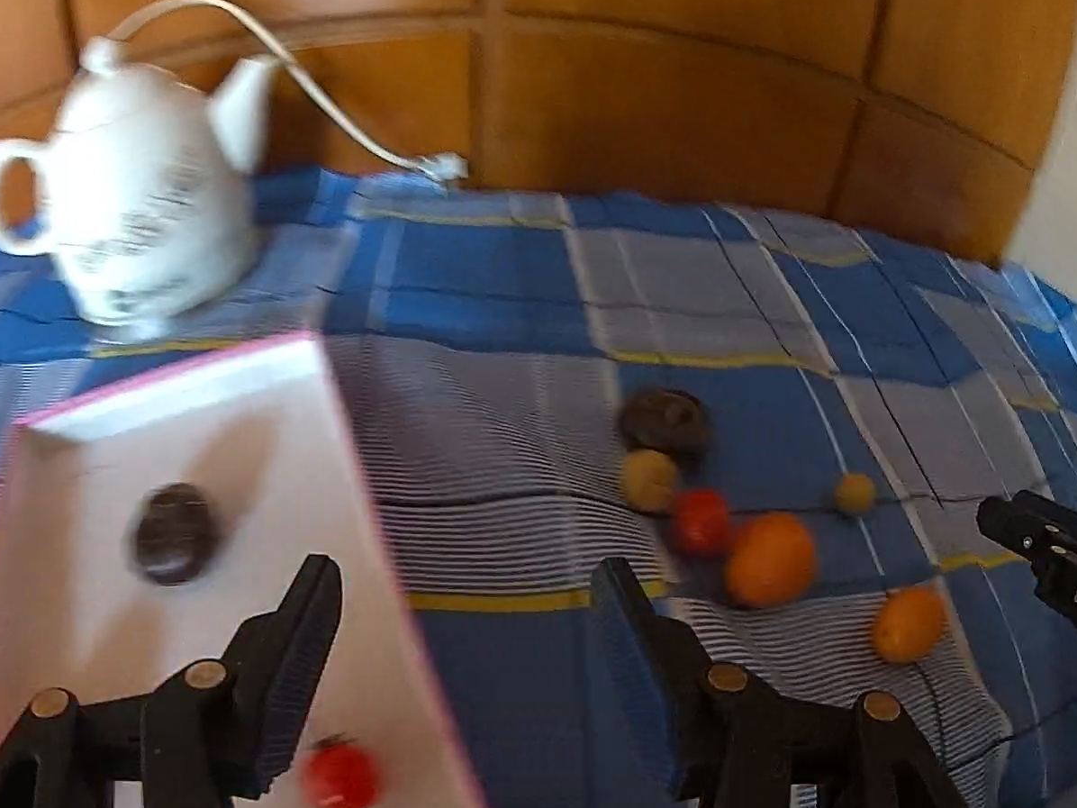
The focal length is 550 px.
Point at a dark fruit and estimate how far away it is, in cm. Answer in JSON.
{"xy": [172, 533], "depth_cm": 20.1}
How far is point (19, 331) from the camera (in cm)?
33.3
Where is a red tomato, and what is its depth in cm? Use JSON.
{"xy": [341, 778], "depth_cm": 14.4}
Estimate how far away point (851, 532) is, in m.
0.234
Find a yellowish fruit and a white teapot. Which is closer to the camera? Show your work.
Yellowish fruit: pixel (649, 481), depth ≈ 23.6 cm
White teapot: pixel (134, 200), depth ≈ 26.7 cm
Depths: 23.6 < 26.7
Closer to the camera: yellowish fruit
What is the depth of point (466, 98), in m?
0.422
